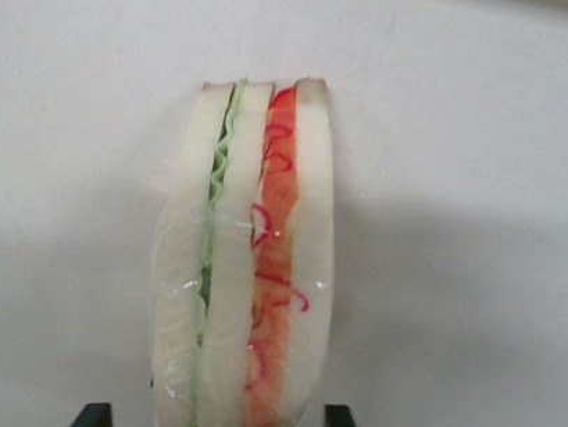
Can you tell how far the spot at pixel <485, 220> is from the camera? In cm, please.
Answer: about 21.7 cm
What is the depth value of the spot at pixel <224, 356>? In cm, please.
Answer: about 14.0 cm
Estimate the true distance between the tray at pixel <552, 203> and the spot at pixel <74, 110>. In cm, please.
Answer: I can't see the tray here.
